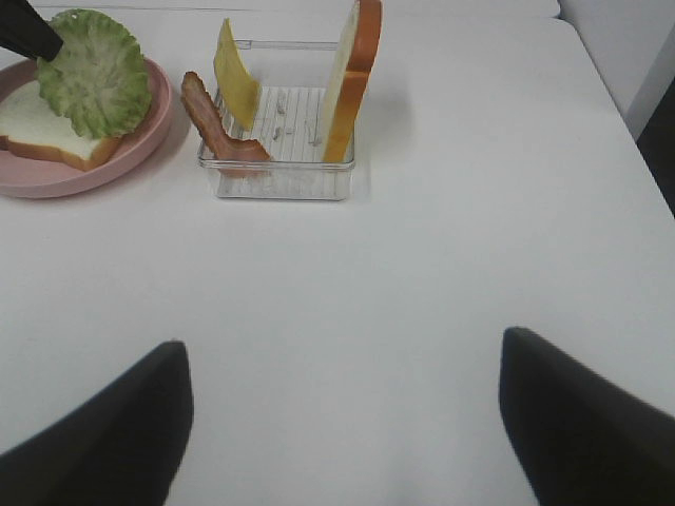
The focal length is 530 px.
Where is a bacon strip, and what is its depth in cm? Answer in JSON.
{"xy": [197, 102], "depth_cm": 43.7}
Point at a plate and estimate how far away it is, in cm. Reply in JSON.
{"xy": [29, 178], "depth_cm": 48.5}
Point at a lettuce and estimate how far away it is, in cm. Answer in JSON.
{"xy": [95, 83], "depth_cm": 48.4}
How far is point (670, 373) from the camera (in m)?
0.369
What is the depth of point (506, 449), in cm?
33.5
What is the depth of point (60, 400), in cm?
35.7
